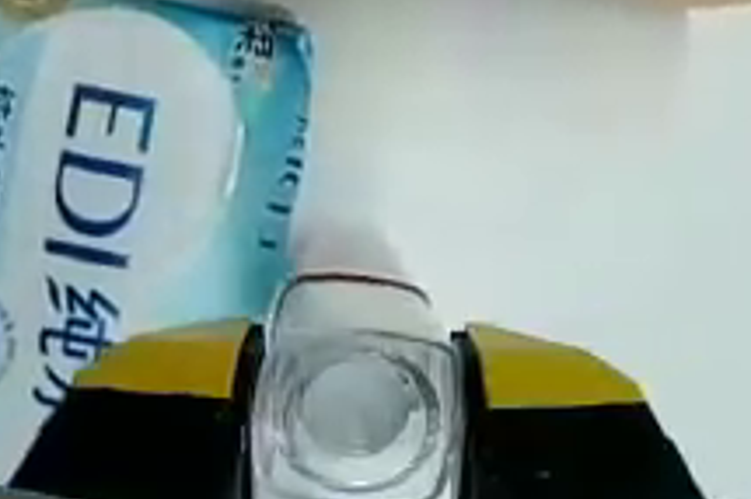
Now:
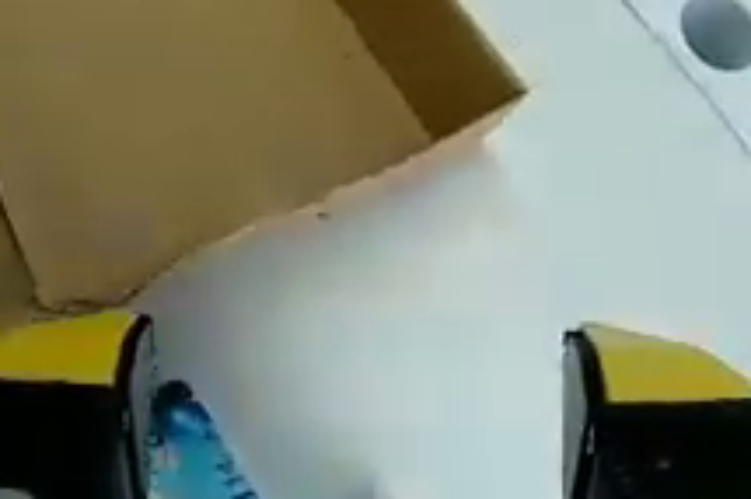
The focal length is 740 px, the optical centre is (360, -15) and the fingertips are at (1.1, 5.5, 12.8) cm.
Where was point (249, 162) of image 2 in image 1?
out of view
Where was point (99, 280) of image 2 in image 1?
out of view
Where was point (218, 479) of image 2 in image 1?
[289, 130]
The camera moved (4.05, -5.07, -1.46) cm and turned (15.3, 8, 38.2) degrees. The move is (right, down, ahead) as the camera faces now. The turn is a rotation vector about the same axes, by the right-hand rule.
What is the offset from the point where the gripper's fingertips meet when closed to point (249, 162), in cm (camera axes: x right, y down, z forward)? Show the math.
Same point in image 1: out of view, so can't triangulate
Depth ≈ 21.5 cm
Right of the camera ≈ -3.3 cm
Down from the camera ≈ 5.3 cm
Offset = (right, down, depth) − fingertips = (-3.3, 5.3, 21.5) − (1.1, 5.5, 12.8) = (-4.4, -0.2, 8.7) cm
Would the fingertips close on that exact spot? no
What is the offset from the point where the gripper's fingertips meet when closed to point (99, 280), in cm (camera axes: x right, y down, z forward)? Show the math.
Same point in image 1: out of view, so can't triangulate
Depth ≈ 16.0 cm
Right of the camera ≈ -6.3 cm
Down from the camera ≈ 7.1 cm
Offset = (right, down, depth) − fingertips = (-6.3, 7.1, 16.0) − (1.1, 5.5, 12.8) = (-7.4, 1.6, 3.2) cm
Would the fingertips close on that exact spot? no
